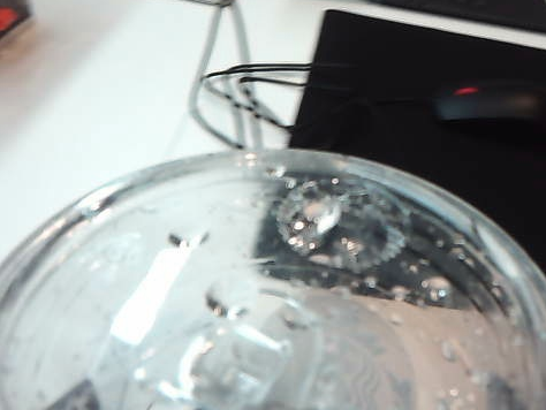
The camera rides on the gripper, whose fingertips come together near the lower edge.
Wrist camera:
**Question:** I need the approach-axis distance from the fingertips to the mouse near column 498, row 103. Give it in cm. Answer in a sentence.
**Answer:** Along the gripper's pointing direction, the mouse near column 498, row 103 lies ahead of the fingertips by 32.2 cm.

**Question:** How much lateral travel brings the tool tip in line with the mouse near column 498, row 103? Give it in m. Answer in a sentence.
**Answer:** The left/right displacement of the mouse near column 498, row 103 relative to the tool tip is 0.128 m to the right.

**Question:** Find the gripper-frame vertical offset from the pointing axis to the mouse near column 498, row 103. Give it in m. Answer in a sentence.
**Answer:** The gripper's vertical error to the mouse near column 498, row 103, expressed in its own frame, is 0.057 m down.

